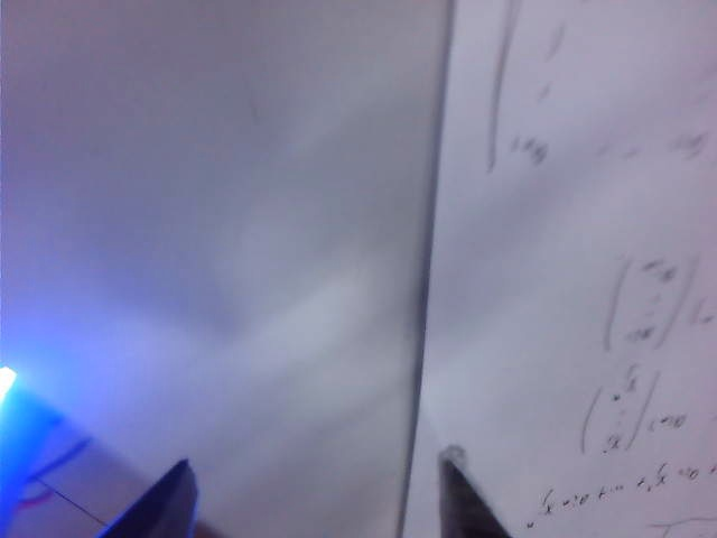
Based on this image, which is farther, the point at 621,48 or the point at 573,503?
the point at 573,503

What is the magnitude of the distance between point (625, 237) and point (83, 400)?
0.14m

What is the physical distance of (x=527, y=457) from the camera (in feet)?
0.52

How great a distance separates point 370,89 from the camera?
109 mm

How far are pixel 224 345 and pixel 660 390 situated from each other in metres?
0.13

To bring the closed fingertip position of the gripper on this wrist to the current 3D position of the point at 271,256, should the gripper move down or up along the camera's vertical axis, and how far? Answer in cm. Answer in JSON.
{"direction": "up", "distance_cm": 4.0}

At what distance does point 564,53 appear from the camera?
11.2 centimetres

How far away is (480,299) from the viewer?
13.3 cm

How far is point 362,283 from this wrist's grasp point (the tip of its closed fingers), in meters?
0.04

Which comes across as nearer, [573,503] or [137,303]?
[137,303]

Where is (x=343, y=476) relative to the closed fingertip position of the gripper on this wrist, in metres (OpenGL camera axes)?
(0.003, -0.024, -0.053)

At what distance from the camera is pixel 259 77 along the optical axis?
0.342 feet

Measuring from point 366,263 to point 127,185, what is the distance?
0.06 meters

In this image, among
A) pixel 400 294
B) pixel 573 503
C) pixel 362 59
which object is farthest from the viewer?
pixel 573 503

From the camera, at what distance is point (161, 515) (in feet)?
0.26

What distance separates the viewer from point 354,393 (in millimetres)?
138

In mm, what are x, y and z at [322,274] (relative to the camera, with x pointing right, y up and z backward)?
(-10, -2, -122)

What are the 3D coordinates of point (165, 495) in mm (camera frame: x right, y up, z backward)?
(-32, -37, -82)

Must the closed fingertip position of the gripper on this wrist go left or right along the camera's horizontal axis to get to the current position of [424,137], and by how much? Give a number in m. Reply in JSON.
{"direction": "right", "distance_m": 0.022}

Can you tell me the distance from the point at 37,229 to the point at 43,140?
1.9 centimetres

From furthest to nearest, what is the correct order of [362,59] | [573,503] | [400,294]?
[573,503] > [400,294] > [362,59]

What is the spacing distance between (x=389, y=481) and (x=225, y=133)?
10.9 centimetres

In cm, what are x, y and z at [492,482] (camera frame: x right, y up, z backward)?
(4.0, -6.7, -16.0)

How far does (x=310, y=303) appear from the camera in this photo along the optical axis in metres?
0.12

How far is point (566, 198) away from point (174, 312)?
9.8 cm

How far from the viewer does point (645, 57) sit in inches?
4.56
